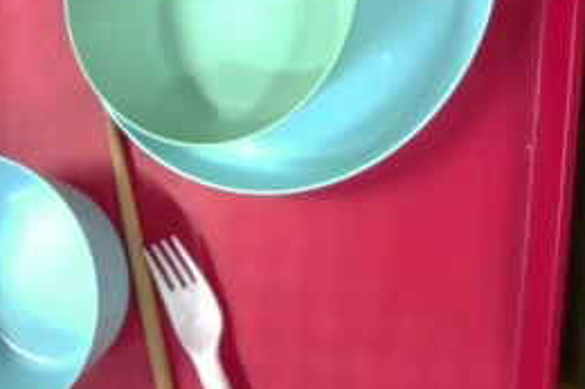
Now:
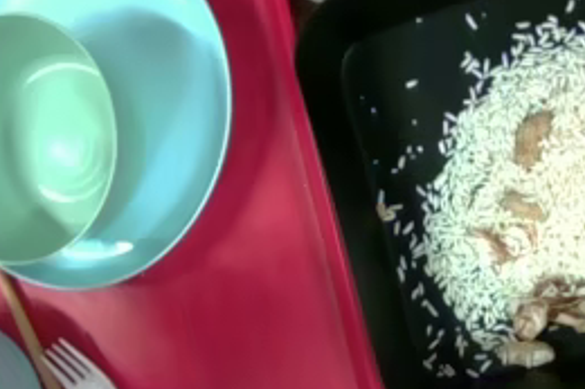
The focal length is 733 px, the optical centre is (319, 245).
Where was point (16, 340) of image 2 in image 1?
[114, 219]
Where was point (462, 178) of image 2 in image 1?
out of view
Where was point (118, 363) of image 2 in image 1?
[231, 282]
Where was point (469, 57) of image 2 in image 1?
out of view
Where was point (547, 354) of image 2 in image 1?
out of view
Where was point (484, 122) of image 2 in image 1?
out of view
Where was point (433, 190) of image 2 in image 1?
out of view
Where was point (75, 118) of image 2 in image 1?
out of view
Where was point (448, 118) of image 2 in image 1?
out of view
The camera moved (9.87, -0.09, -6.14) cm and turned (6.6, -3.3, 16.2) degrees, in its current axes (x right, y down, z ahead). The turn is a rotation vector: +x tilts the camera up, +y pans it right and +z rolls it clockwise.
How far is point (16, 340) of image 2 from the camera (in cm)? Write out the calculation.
Match in image 1: (114, 219)
Lens distortion: small
Without the rotation = (114, 219) rotated by (-6.6, 3.3, -16.2) degrees = (170, 354)
Shift in x = 170 − 16 = 154 px
Pixels from centre = 170 − 319 = -149 px
Depth = (focal length × move right − pixels from centre × move ahead) / shift = (733 × 9.87 − (-149) × (-6.14)) / 154 = (7234.71 − 914.86) / 154 = 6319.85 / 154 = 41.0 cm
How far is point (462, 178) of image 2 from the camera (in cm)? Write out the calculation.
Match in image 1: out of view, so can't triangulate
Estimated depth ≈ 33.0 cm
